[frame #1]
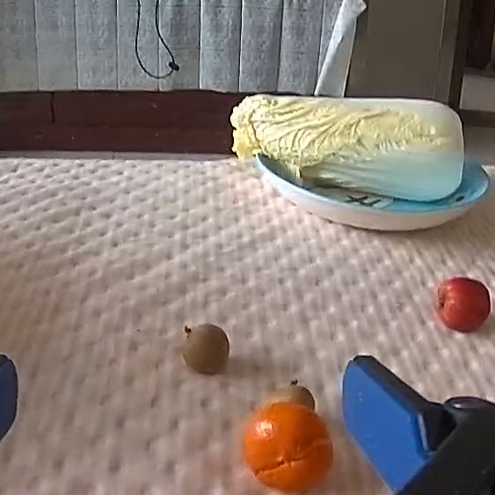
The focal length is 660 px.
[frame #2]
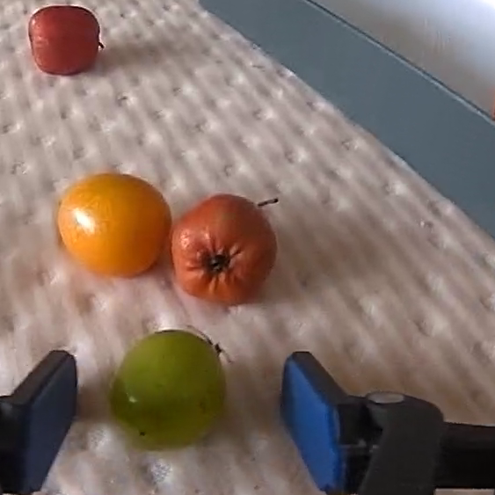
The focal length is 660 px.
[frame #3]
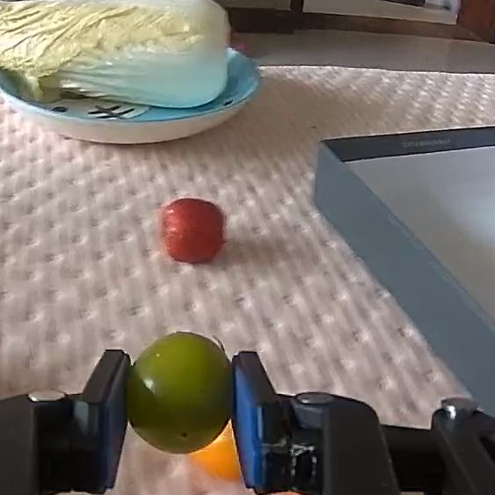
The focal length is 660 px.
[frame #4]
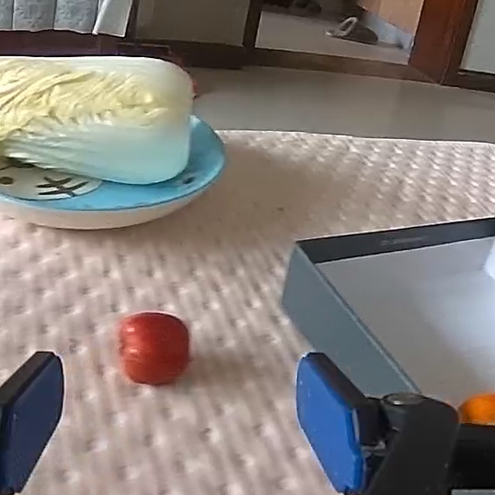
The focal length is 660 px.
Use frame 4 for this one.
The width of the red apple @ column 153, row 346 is 3.4 cm.
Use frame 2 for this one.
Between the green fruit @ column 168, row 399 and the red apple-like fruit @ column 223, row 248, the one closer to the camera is the green fruit.
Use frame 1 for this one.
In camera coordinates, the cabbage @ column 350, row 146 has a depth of 51.6 cm.
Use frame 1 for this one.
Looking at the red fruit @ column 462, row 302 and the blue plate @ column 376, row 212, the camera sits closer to the red fruit.
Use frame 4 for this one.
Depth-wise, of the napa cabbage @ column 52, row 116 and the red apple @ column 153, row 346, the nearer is the red apple.
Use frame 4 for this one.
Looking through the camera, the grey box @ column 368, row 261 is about 37.3 cm away.
